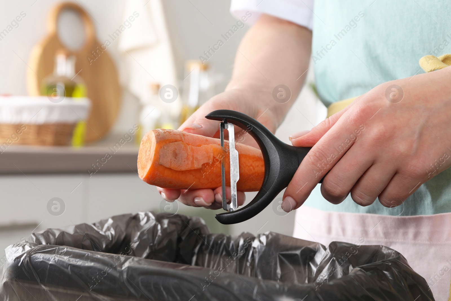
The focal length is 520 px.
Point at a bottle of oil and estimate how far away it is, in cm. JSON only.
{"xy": [66, 88], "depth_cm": 98.0}
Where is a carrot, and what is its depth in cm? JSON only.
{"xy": [195, 162], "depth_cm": 44.6}
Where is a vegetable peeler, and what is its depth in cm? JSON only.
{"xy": [272, 158], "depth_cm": 43.2}
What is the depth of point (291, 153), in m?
0.435
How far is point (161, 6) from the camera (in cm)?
117.4
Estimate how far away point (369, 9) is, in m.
0.537
